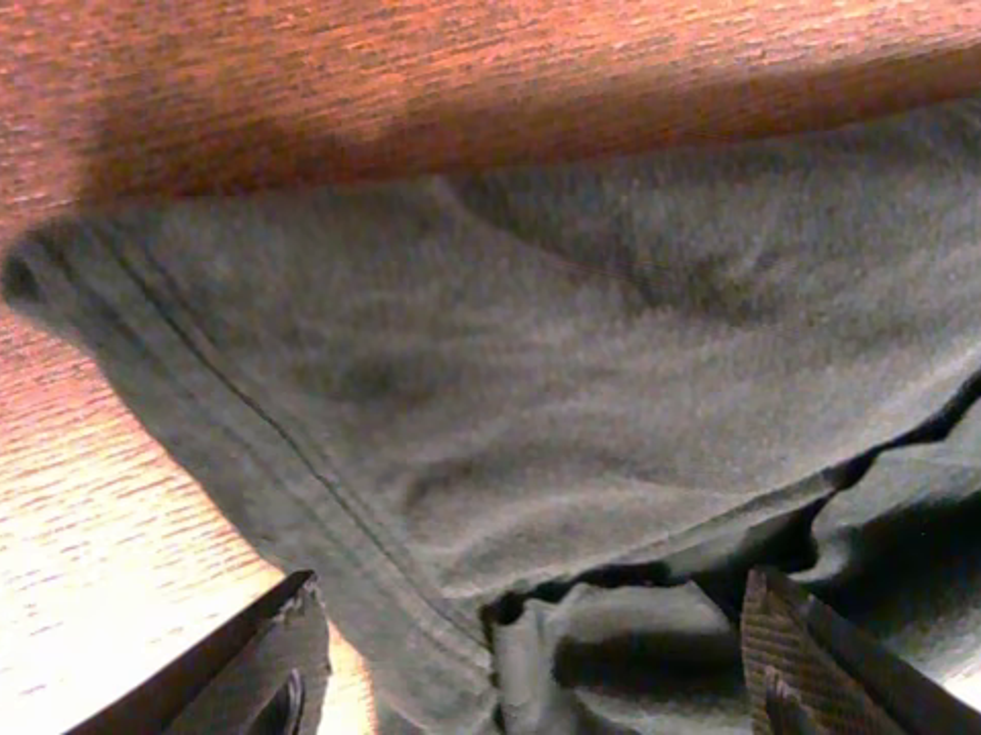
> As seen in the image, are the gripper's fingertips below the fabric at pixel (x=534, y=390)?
yes
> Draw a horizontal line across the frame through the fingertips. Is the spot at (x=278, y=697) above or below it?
below
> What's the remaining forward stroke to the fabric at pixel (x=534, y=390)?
5.0 centimetres
